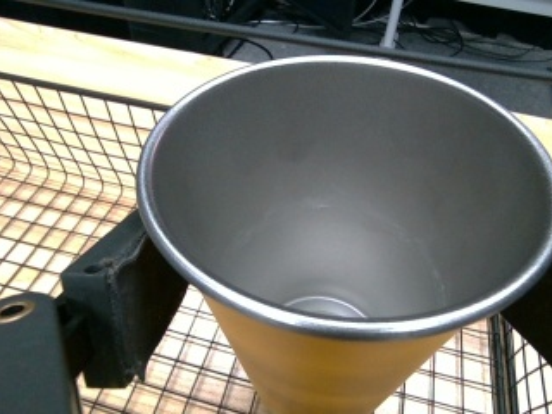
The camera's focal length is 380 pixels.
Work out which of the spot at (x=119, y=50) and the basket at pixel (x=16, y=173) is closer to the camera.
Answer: basket at pixel (x=16, y=173)
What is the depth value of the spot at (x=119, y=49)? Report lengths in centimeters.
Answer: 35.9
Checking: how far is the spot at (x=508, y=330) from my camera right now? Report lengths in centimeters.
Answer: 18.0
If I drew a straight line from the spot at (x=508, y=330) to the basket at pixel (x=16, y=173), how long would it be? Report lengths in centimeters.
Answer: 30.8
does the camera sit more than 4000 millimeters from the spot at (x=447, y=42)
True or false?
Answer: false
